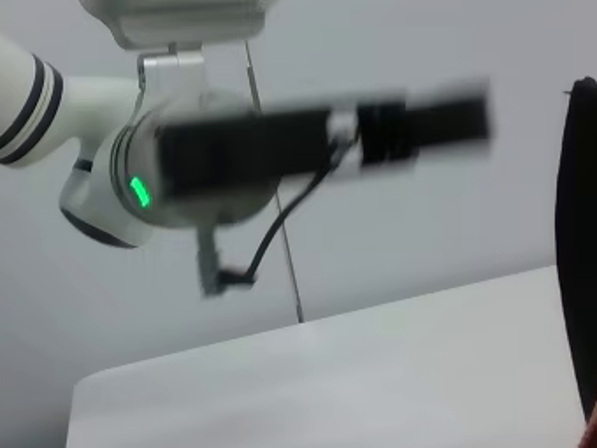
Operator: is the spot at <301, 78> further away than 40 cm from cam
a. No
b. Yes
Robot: b.
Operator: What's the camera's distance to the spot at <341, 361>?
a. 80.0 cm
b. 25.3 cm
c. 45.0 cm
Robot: a.
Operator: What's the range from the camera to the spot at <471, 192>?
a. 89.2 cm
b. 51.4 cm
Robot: a.
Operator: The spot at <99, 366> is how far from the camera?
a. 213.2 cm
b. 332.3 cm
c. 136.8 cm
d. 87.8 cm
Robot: d.
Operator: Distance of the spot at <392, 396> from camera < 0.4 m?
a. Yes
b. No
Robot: b.
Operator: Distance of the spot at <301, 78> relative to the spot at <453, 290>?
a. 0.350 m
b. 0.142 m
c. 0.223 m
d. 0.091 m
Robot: c.
